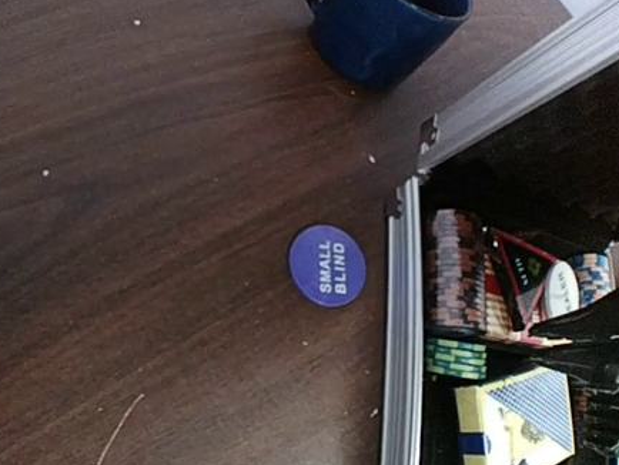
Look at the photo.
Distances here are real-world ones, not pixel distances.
### Please compute the straight-line distance between the spot at pixel 422,14 and the spot at pixel 545,131. Reply in plain English.
They're about 0.102 metres apart.

### Please compute the straight-line distance between the spot at pixel 489,17 and the spot at pixel 344,66. Reply in plain English.
They're about 0.252 metres apart.

### Please compute the straight-line distance between the spot at pixel 441,93 and the spot at pixel 391,378. Reply in plain English.
They're about 0.234 metres apart.

